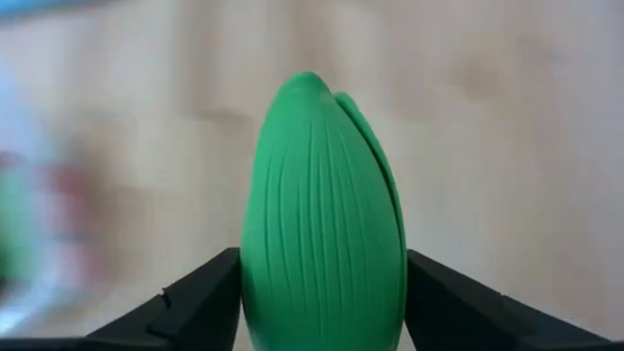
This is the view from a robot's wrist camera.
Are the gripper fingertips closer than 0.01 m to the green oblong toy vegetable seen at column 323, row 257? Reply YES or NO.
NO

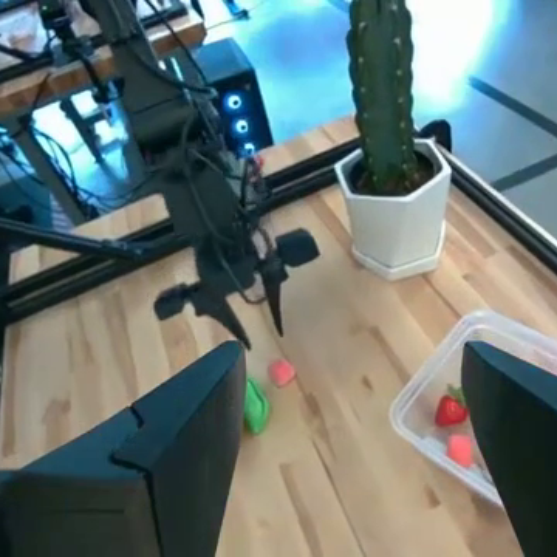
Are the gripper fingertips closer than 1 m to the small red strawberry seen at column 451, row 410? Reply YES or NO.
YES

